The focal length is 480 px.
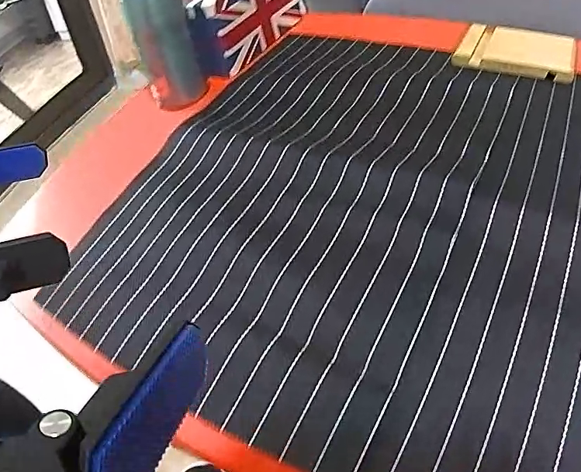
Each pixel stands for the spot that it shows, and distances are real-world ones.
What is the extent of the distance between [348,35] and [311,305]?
376mm

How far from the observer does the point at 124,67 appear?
1.572 m

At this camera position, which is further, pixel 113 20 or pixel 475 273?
pixel 113 20

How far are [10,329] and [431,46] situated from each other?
1.151 m

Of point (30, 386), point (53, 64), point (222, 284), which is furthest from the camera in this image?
point (53, 64)

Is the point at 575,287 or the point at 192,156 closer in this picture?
the point at 575,287

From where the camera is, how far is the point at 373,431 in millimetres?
241

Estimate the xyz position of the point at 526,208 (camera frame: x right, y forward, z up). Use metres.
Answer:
(0.165, 0.308, 0.018)

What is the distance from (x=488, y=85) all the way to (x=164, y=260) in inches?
13.20

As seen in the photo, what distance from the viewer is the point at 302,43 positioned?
0.555 metres

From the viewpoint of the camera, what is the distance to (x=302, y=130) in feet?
1.414

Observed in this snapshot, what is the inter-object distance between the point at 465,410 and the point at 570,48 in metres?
0.393

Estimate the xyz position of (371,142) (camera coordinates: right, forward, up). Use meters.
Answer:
(0.068, 0.399, 0.080)

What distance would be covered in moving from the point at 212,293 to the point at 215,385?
0.072m

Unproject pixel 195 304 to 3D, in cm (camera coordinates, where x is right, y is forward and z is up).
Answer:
(-6.8, 33.0, -4.8)

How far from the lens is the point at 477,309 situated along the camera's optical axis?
10.72 inches

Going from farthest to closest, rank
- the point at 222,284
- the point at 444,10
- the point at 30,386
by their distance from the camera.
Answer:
the point at 30,386
the point at 444,10
the point at 222,284

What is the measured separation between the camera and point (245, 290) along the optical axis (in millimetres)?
327

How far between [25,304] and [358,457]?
1.001 ft

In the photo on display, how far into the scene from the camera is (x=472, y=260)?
29.5cm

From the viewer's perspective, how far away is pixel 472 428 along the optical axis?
227mm

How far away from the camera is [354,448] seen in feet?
0.777

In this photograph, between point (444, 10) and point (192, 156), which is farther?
point (444, 10)
